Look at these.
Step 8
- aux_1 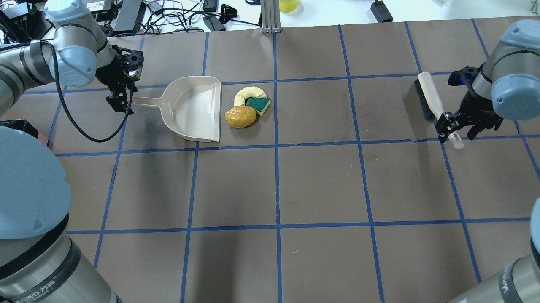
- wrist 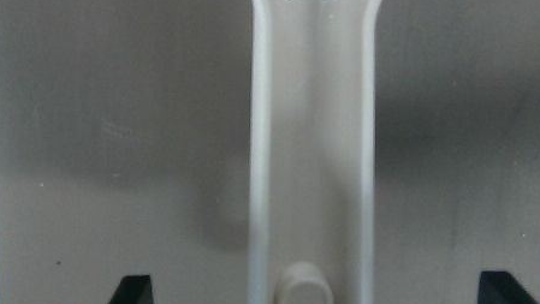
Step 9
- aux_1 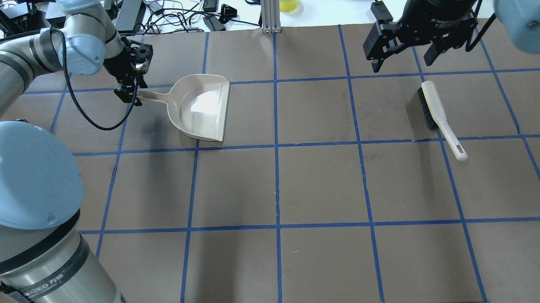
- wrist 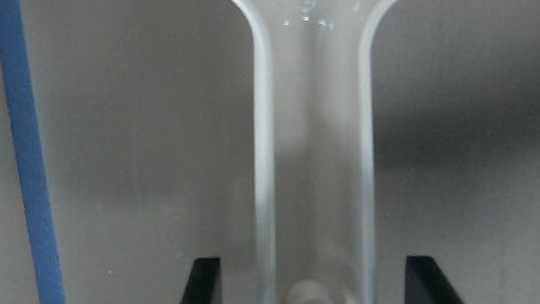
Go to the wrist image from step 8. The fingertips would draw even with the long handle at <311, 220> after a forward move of 3.5 centimeters.
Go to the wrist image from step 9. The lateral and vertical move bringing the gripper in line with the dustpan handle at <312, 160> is 0.0 centimeters left and 3.3 centimeters up.
